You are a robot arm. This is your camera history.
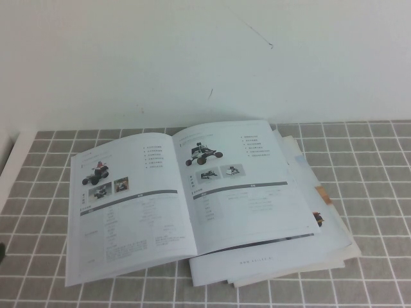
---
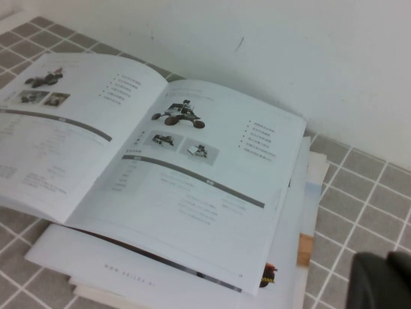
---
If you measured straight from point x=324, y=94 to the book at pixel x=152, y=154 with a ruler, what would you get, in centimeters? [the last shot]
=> 24.2
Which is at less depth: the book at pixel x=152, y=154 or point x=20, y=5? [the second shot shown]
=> book at pixel x=152, y=154
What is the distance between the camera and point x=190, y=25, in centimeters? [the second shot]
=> 64.6
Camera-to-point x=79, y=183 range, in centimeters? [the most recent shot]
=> 50.7
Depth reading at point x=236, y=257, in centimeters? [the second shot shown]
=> 46.4
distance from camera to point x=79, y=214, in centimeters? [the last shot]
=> 48.1
